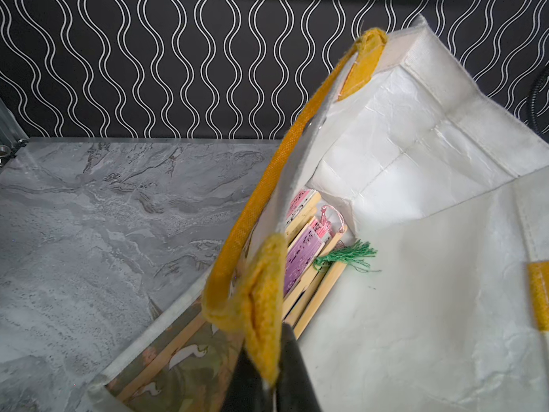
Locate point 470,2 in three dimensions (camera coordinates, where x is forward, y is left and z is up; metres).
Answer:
(0.381, -0.296, 0.288)

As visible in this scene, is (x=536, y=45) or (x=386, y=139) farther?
(x=536, y=45)

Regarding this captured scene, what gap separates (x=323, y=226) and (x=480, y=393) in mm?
172

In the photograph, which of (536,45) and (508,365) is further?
(536,45)

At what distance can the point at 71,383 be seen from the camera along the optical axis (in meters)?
0.254

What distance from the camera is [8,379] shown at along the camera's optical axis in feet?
0.826

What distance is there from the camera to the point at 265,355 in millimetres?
67

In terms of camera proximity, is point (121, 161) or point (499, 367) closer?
point (499, 367)

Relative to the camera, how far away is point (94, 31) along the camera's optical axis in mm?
376

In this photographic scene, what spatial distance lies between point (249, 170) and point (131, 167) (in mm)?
191

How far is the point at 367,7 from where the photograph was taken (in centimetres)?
37.7

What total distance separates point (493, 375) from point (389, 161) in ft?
0.578

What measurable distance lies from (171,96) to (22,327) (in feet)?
1.155

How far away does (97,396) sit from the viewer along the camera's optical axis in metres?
0.248

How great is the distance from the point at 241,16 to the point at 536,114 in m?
0.594

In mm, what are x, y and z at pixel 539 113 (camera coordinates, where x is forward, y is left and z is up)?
(518, -528, 172)

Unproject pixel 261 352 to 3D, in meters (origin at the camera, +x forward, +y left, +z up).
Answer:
(0.067, 0.003, -0.033)

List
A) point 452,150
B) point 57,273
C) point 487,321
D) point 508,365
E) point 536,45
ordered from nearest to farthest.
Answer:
point 508,365
point 487,321
point 452,150
point 57,273
point 536,45

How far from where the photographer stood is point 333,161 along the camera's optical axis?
0.955 feet

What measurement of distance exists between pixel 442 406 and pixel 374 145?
0.203 metres

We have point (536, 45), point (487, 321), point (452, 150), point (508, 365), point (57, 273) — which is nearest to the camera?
point (508, 365)

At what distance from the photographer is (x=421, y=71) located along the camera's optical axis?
0.202 m

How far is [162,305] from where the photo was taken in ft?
0.988
